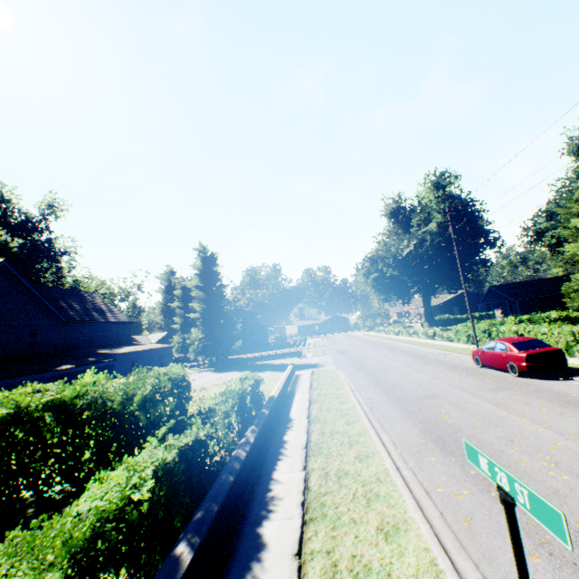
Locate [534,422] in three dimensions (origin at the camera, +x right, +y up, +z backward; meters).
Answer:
(7.02, -3.83, -8.30)

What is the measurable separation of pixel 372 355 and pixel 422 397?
1573 cm

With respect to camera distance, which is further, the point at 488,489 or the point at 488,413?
the point at 488,413

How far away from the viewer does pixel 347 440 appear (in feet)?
28.2

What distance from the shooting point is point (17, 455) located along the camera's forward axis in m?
6.71

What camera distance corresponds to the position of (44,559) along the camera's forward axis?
2.84 metres

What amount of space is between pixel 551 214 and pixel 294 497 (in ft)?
193

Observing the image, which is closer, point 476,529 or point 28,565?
point 28,565

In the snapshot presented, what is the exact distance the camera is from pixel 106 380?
762 centimetres

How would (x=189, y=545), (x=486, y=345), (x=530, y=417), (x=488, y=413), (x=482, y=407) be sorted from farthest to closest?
(x=486, y=345) → (x=482, y=407) → (x=488, y=413) → (x=530, y=417) → (x=189, y=545)

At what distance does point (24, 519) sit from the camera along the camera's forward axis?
676cm

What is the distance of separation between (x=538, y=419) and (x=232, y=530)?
898cm

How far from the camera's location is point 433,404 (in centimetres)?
1105

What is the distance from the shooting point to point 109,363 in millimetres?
23875

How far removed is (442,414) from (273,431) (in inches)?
230

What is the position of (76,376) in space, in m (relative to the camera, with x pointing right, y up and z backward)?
(-18.24, -7.47, -24.78)

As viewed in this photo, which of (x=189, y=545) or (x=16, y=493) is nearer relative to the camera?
(x=189, y=545)

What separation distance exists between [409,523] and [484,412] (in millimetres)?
6460

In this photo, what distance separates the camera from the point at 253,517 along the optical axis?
5.55m

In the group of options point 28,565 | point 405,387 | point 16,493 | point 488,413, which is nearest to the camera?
point 28,565

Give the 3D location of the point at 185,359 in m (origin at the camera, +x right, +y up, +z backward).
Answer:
(-17.49, -11.74, -48.47)

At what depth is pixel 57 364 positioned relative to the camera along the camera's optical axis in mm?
20625

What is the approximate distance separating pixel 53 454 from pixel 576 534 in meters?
10.1
